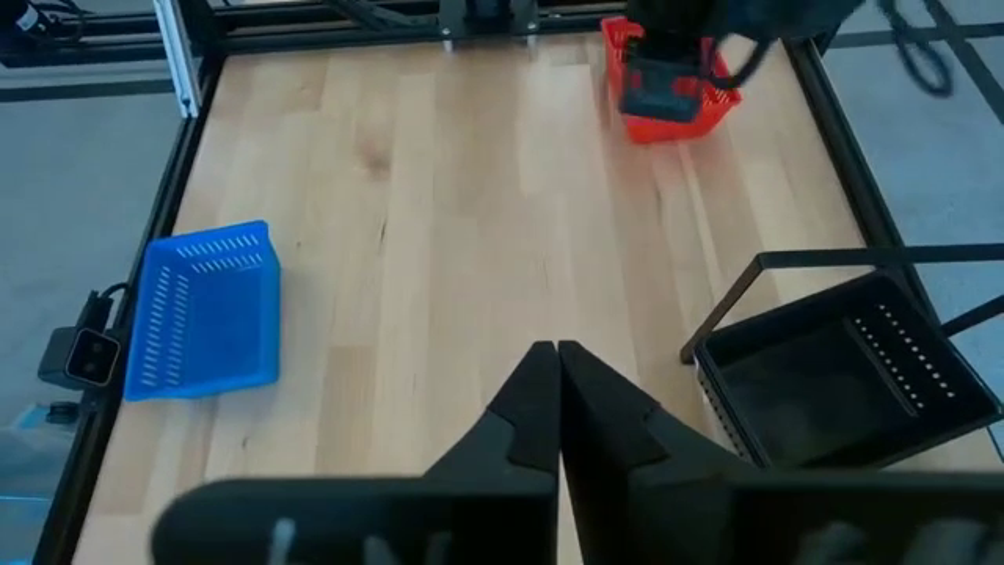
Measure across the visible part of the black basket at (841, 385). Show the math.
Physical span ~ 17.7 cm
Opposite edges: (699, 363), (959, 354)
Span in pixels = sqrt((959 - 699)**2 + (363 - 354)**2) = 260 px
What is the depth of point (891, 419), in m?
0.376
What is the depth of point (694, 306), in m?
0.475
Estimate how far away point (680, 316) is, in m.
0.472
